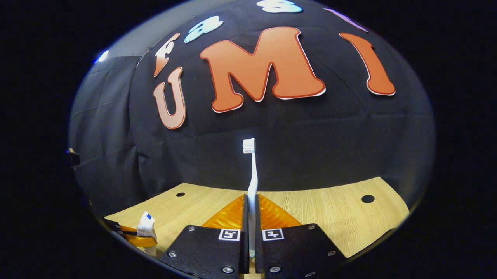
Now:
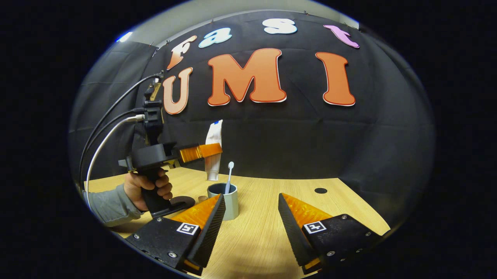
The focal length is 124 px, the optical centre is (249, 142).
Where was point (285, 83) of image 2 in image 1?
[320, 69]
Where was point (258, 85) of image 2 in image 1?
[282, 74]
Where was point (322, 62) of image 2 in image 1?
[350, 43]
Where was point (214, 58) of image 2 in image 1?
[207, 49]
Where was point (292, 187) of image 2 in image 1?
[336, 198]
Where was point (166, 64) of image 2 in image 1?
[152, 71]
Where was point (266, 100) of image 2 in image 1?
[298, 95]
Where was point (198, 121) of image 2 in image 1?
[206, 134]
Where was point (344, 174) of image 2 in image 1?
[386, 172]
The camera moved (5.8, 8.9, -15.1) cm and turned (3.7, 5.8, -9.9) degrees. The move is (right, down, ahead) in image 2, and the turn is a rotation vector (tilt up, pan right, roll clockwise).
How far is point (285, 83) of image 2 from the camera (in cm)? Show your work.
Match in image 1: (320, 69)
Lens distortion: too large to triangulate
Depth ≈ 43.4 cm
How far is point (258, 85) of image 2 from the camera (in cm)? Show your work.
Match in image 1: (282, 74)
Lens distortion: too large to triangulate
Depth ≈ 46.7 cm
